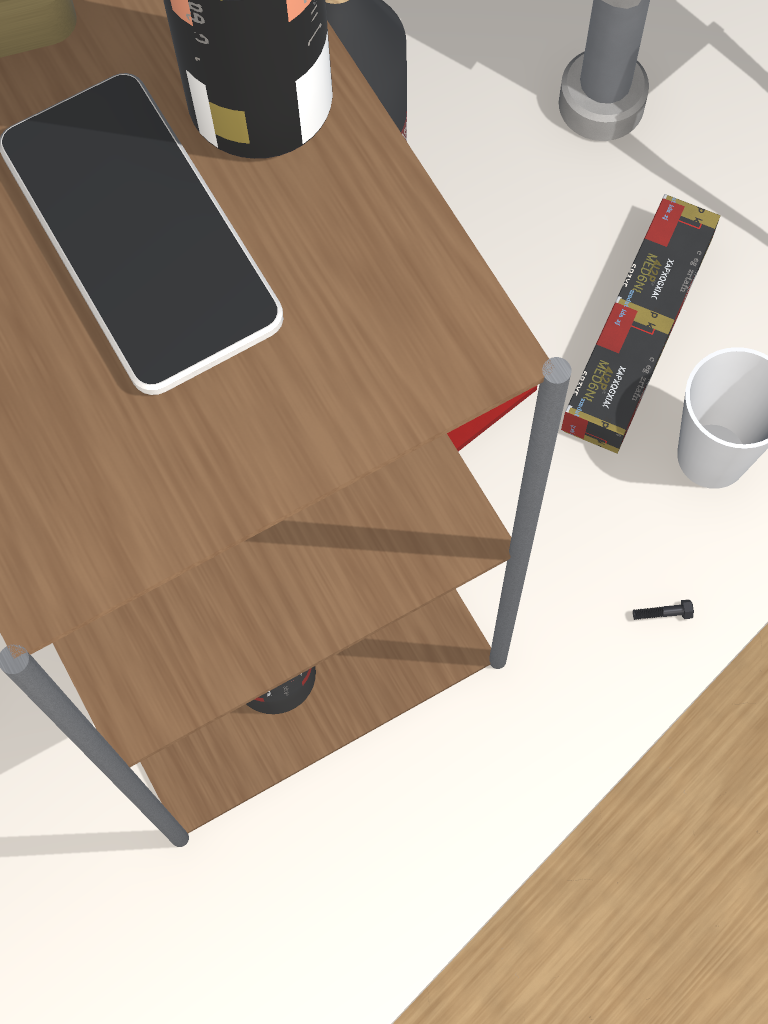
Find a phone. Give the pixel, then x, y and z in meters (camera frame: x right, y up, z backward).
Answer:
(140, 233), at (-0.106, 0.122, -0.716)

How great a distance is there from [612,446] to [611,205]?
0.210 metres

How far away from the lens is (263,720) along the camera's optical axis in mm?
1162

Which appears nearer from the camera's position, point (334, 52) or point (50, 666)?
point (334, 52)

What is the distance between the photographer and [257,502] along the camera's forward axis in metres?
0.683

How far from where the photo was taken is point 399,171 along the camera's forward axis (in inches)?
28.90

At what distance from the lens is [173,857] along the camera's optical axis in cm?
113.6

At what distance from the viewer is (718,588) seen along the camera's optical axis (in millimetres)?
1194

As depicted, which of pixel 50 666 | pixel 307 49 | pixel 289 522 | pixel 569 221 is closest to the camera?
pixel 307 49

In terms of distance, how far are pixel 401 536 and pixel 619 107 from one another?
0.511m

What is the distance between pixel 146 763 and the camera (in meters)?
1.153

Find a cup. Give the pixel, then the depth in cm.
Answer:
(726, 414), 121.5 cm

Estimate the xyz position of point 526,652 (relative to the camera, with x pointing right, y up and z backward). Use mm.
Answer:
(103, -101, -1181)

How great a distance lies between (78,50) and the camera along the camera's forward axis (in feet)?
2.486

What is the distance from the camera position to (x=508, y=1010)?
2005mm

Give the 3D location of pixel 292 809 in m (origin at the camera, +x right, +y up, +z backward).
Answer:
(-0.064, -0.208, -1.146)

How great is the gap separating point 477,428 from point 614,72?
29.3cm

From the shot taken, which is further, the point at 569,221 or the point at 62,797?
the point at 569,221

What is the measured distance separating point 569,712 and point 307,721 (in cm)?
18.6
